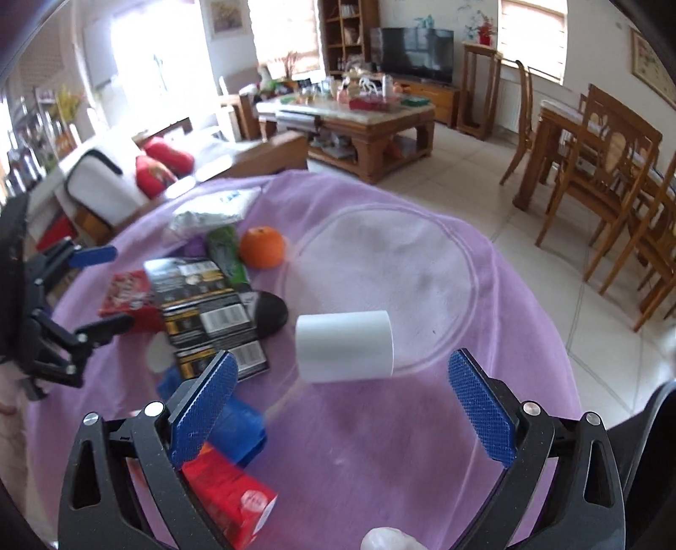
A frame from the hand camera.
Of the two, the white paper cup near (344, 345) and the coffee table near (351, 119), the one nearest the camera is the white paper cup.
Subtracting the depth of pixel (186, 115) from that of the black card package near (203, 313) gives -185.6 cm.
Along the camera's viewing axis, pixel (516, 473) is 3.8 cm out.
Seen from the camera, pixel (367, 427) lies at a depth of 13.4 cm.
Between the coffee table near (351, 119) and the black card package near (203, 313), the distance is 156.0 cm.
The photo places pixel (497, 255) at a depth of 20.2 cm.
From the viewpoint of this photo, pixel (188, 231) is 22.1 cm away.
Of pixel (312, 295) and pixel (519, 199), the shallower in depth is pixel (312, 295).
